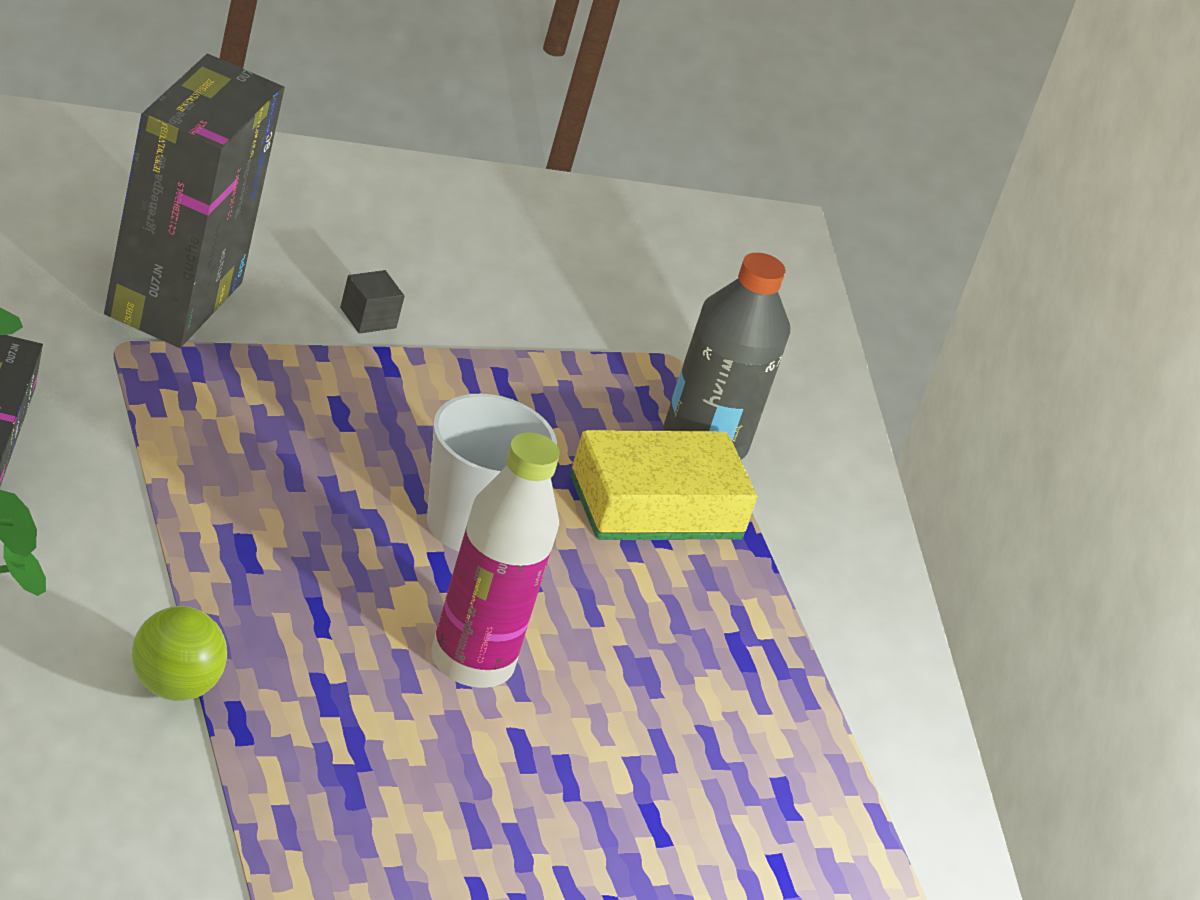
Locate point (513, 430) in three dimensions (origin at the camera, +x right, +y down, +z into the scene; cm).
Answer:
(-5.7, -1.3, 214.9)

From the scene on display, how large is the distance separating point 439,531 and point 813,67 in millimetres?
2093

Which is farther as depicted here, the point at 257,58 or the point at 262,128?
the point at 257,58

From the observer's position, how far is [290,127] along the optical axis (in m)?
3.729

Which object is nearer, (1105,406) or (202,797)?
(202,797)

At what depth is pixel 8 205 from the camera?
2.315m

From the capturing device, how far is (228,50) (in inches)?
139.97

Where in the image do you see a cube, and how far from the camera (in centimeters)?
[372, 301], 228.2 centimeters

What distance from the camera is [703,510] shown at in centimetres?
218.8

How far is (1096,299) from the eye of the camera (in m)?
2.386

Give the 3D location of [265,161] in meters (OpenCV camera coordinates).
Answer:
(-0.229, -0.198, 2.235)

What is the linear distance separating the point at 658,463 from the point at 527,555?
0.243m

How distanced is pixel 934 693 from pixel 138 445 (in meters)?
0.548

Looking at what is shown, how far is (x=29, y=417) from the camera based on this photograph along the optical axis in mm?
2140

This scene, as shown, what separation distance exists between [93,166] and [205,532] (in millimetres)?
404

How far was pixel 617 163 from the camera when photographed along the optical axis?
3.838 metres

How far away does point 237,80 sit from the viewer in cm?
219.6

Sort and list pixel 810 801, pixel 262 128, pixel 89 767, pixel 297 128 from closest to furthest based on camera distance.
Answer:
pixel 89 767 < pixel 810 801 < pixel 262 128 < pixel 297 128
